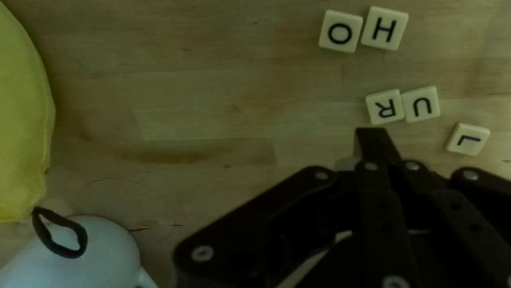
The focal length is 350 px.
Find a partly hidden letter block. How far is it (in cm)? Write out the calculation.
Pixel: (470, 135)
Edge pixels: (452, 136), (484, 143)
Size in the image = √((484 - 452)² + (143 - 136)²) = 33 px
Real size ≈ 2.0 cm
Depth = focal length × real size / size in the image = 350 × 2.0 / 33 = 21.2 cm
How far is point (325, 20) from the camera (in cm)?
17.0
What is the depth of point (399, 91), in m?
0.192
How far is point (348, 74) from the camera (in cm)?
19.0
